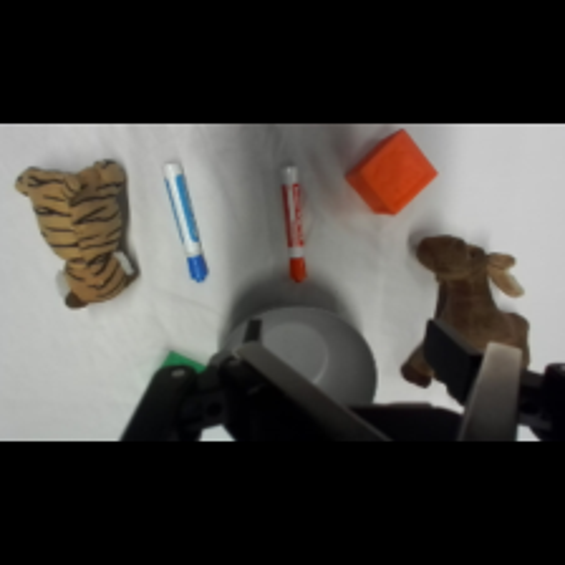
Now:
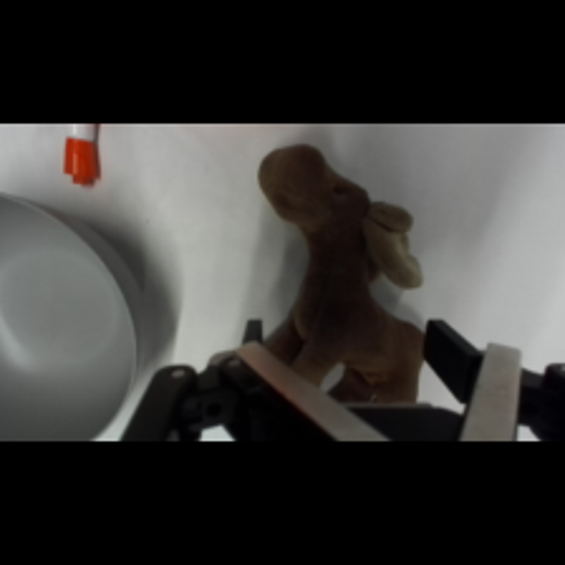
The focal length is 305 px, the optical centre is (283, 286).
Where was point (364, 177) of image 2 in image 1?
[463, 233]
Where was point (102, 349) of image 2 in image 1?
[320, 375]
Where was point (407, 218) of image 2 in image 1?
[512, 259]
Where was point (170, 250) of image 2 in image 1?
[353, 305]
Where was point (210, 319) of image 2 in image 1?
[382, 340]
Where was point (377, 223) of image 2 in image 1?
[495, 267]
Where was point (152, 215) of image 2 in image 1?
[339, 287]
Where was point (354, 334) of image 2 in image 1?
[495, 330]
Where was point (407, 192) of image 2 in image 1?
[491, 235]
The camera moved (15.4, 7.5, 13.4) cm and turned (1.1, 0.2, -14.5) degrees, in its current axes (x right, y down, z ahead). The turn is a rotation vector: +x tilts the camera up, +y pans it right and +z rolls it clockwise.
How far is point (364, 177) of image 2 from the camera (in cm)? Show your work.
Match in image 1: (463, 233)
Lens distortion: small
Corrected for the turn = (463, 233) rotated by (-1.1, -0.2, 14.5) degrees = (468, 285)
Parallax in y = 285 - 177 = 108 px
Pixels from centre = 285 - 286 = -1 px
Depth = (focal length × move down - pixels from centre × move ahead) / parallax = (305 × 7.5 - (-1) × 13.4) / 108 = (2287.5 - (-13.4)) / 108 = 2300.9 / 108 = 21.3 cm
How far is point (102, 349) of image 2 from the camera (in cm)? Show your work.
Match in image 1: (320, 375)
Lens distortion: small
Corrected for the turn = (320, 375) rotated by (-1.1, -0.2, 14.5) degrees = (295, 388)
Parallax in x = 295 - 102 = 193 px
Pixels from centre = 295 - 283 = 12 px
Depth = (focal length × move right - pixels from centre × move ahead) / parallax = (305 × 15.4 - 12 × 13.4) / 193 = (4697 - 160.8) / 193 = 4536.2 / 193 = 23.5 cm
